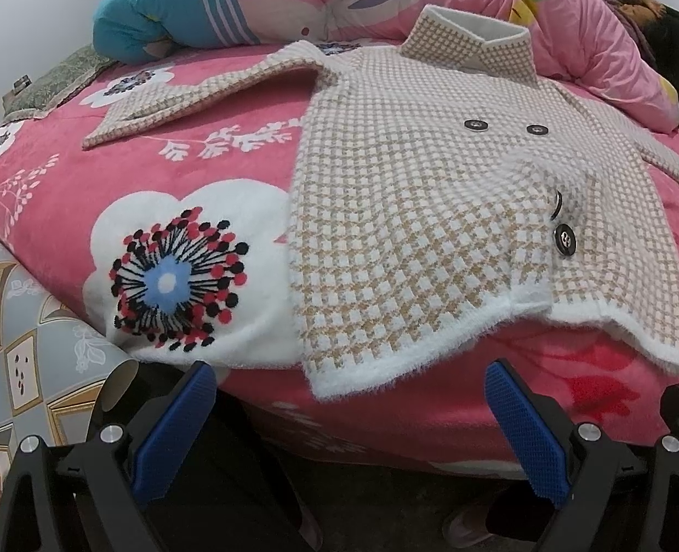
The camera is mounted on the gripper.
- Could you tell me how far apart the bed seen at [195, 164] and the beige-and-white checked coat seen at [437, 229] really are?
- 24.7cm
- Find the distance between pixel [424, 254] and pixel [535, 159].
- 15.5cm
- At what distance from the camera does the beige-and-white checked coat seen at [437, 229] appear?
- 21.2cm
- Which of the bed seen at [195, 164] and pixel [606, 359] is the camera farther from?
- The bed seen at [195, 164]
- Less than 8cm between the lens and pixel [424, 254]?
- Nope
